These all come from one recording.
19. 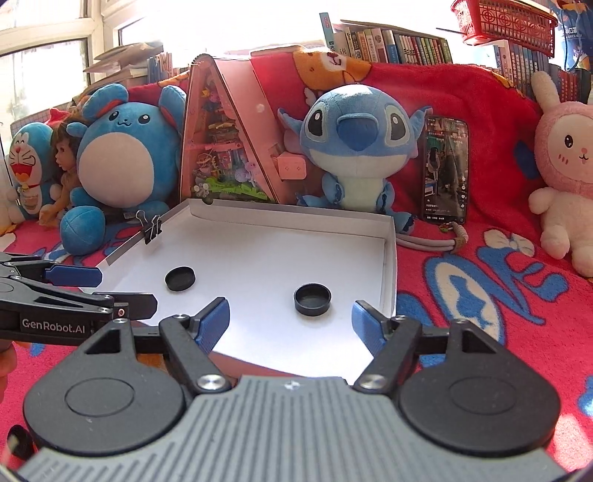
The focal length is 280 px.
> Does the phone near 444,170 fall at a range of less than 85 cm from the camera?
yes
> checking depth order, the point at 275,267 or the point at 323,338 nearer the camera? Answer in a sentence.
Of the two, the point at 275,267 and the point at 323,338, the one nearest the camera is the point at 323,338.
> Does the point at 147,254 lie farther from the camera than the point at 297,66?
no
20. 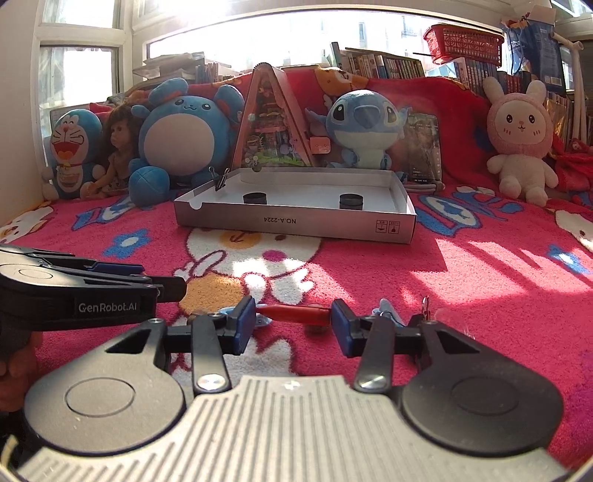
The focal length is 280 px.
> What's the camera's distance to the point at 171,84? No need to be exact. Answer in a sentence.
From where the picture was taken, the point at 171,84 is about 46 cm away.
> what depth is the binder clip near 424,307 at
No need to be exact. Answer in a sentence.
From the lens, the binder clip near 424,307 is about 19 cm away.
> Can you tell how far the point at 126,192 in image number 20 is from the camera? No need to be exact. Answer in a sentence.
The depth of the point at 126,192 in image number 20 is 54 cm.
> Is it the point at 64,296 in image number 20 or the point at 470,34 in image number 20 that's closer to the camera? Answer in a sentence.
Comparing the point at 64,296 in image number 20 with the point at 470,34 in image number 20, the nearer to the camera is the point at 64,296 in image number 20.
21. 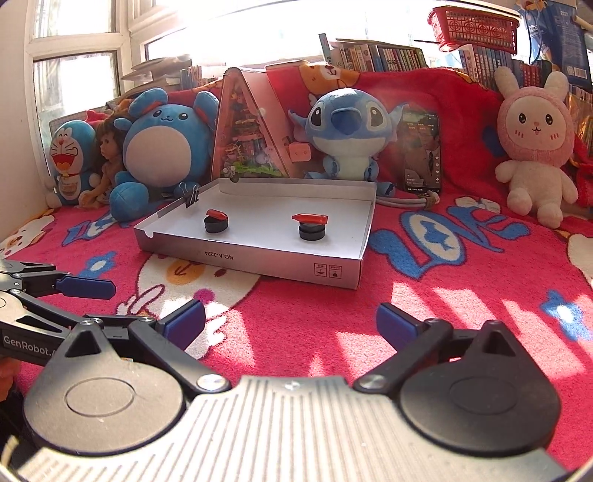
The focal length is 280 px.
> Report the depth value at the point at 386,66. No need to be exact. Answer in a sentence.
In camera coordinates, the point at 386,66 has a depth of 49 cm.
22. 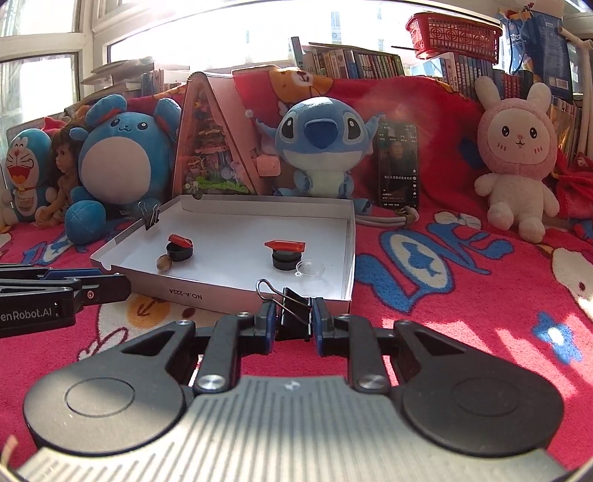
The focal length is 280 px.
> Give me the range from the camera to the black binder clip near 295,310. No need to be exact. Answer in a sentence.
The black binder clip near 295,310 sits 13 cm from the camera.
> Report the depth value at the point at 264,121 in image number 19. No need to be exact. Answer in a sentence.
The point at 264,121 in image number 19 sits 37 cm from the camera.
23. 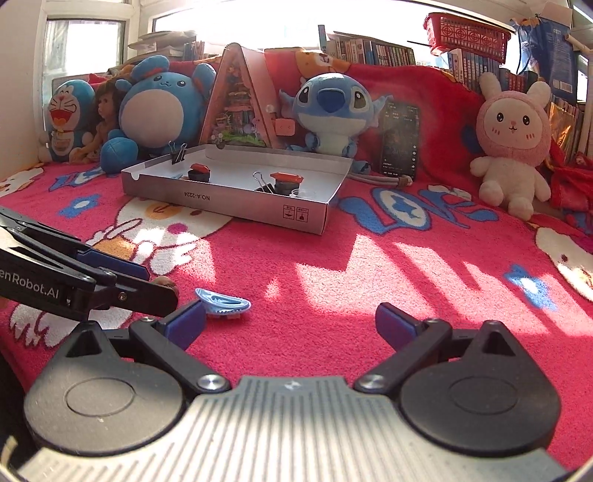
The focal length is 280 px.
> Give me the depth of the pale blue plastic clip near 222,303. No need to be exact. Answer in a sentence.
The pale blue plastic clip near 222,303 appears at a camera distance of 18 cm.
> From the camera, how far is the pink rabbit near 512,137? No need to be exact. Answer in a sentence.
Seen from the camera, the pink rabbit near 512,137 lies at a depth of 36 cm.
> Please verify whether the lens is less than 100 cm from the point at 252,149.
yes
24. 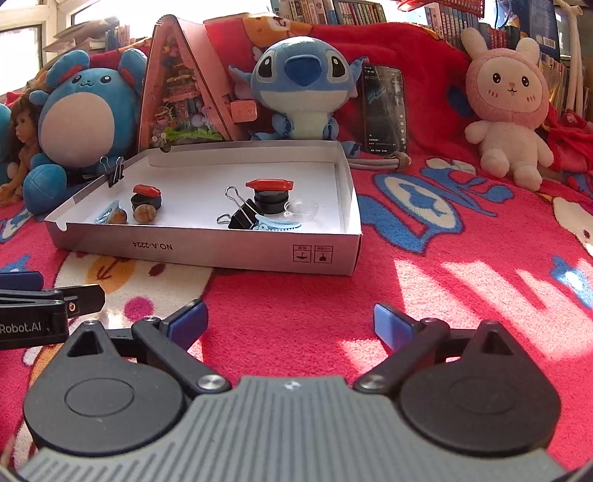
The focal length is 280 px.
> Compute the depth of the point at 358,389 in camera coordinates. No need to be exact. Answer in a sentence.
As far as I can tell, the point at 358,389 is 5 cm from the camera.
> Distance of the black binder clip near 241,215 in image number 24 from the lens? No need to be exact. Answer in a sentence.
Seen from the camera, the black binder clip near 241,215 in image number 24 lies at a depth of 24 cm.
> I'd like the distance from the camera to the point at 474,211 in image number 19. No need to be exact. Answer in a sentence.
The distance from the camera to the point at 474,211 in image number 19 is 36 cm.
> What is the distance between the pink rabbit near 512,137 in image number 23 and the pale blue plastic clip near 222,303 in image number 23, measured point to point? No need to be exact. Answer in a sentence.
Going straight from the pink rabbit near 512,137 in image number 23 to the pale blue plastic clip near 222,303 in image number 23 covers 53 cm.
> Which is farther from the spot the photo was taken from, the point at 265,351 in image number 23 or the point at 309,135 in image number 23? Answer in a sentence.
Given the point at 265,351 in image number 23 and the point at 309,135 in image number 23, the farther one from the lens is the point at 309,135 in image number 23.
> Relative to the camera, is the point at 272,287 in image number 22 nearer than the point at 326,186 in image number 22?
yes
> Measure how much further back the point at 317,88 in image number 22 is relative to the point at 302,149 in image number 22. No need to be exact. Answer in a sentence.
Seen from the camera, the point at 317,88 in image number 22 lies further off than the point at 302,149 in image number 22 by about 7 cm.
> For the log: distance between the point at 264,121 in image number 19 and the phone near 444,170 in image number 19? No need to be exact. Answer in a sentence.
The estimated distance from the phone near 444,170 in image number 19 to the point at 264,121 in image number 19 is 28 cm.
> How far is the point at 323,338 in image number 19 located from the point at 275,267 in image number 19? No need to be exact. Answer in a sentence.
The segment joining the point at 323,338 in image number 19 and the point at 275,267 in image number 19 has a length of 11 cm.
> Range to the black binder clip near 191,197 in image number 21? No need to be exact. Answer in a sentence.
Along the camera's viewing axis, the black binder clip near 191,197 in image number 21 is 45 cm out.
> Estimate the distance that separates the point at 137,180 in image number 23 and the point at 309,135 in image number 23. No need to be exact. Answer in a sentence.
Between the point at 137,180 in image number 23 and the point at 309,135 in image number 23, the distance is 31 cm.
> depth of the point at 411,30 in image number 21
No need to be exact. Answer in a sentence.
The point at 411,30 in image number 21 appears at a camera distance of 53 cm.
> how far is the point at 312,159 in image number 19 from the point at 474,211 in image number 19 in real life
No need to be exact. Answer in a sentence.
The 3D distance between the point at 474,211 in image number 19 and the point at 312,159 in image number 19 comes to 27 cm.
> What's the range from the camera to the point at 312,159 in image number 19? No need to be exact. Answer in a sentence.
The photo places the point at 312,159 in image number 19 at a depth of 35 cm.
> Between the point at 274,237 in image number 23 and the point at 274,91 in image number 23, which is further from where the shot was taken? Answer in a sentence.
From the camera's viewpoint, the farther of the point at 274,91 in image number 23 and the point at 274,237 in image number 23 is the point at 274,91 in image number 23.
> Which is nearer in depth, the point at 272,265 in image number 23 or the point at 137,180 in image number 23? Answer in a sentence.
Between the point at 137,180 in image number 23 and the point at 272,265 in image number 23, the nearer to the camera turns out to be the point at 272,265 in image number 23.
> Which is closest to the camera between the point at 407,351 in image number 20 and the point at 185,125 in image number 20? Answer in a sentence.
Between the point at 407,351 in image number 20 and the point at 185,125 in image number 20, the one that comes first in depth is the point at 407,351 in image number 20.
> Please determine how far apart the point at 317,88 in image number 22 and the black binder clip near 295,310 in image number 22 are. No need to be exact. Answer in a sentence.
Going straight from the point at 317,88 in image number 22 to the black binder clip near 295,310 in image number 22 covers 46 cm.
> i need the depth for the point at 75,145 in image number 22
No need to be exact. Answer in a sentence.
Relative to the camera, the point at 75,145 in image number 22 sits at a depth of 41 cm.
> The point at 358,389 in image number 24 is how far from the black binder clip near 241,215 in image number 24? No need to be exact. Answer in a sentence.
The distance of the black binder clip near 241,215 in image number 24 from the point at 358,389 in image number 24 is about 20 cm.
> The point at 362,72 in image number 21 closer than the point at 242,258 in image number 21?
no
